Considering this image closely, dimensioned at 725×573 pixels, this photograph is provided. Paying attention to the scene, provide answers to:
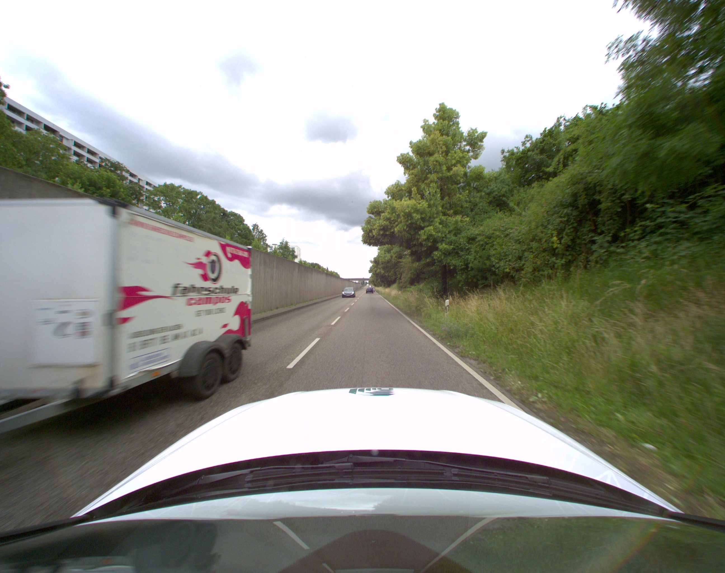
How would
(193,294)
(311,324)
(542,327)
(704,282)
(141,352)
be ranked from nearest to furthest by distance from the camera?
(141,352), (193,294), (704,282), (542,327), (311,324)

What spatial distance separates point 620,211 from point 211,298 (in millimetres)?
10143

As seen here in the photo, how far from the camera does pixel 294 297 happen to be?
20715 millimetres

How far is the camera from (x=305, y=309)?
1882 cm

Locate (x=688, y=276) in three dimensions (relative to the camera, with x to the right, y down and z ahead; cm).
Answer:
(535, -14, 452)

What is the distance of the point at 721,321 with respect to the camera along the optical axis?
3403 millimetres

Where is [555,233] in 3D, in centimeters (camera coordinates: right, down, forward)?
(563, -151, 811)

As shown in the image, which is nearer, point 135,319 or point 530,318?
point 135,319

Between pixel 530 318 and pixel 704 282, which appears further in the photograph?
pixel 530 318

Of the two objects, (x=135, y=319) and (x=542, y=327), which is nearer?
(x=135, y=319)

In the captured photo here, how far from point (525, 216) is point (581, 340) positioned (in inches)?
200

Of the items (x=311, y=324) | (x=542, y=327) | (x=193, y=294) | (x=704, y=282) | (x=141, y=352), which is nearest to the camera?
(x=141, y=352)

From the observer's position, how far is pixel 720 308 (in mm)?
3621

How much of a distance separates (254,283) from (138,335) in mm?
2673

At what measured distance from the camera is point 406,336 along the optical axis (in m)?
8.35

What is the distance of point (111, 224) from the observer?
11.4 ft

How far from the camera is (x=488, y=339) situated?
21.3 feet

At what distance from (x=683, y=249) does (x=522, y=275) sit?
3381mm

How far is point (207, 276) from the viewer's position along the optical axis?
4201 mm

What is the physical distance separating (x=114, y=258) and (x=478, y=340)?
7031mm

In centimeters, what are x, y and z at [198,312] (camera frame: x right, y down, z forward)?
(-249, 40, 400)

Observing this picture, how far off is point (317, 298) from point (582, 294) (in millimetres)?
26891

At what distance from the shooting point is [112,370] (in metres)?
3.37
